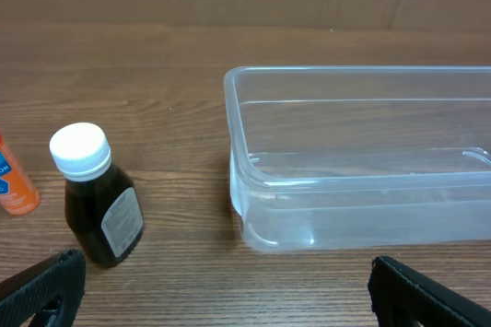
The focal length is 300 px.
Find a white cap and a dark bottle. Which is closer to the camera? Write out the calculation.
White cap: at (79, 145), depth ~ 16.1 cm
Dark bottle: at (103, 215), depth ~ 18.8 cm
Depths: 16.1 < 18.8
Closer: white cap
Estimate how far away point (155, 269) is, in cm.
22.9
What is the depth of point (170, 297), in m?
0.21
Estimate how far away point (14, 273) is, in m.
0.22
